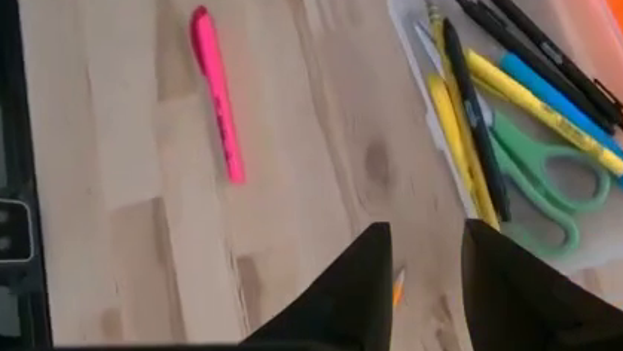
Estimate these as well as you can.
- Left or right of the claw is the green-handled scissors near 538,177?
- Right, no doubt.
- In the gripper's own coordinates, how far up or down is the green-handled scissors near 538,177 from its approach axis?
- It's 6.5 cm down.
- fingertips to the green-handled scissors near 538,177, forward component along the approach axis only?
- 18.7 cm from the fingertips.
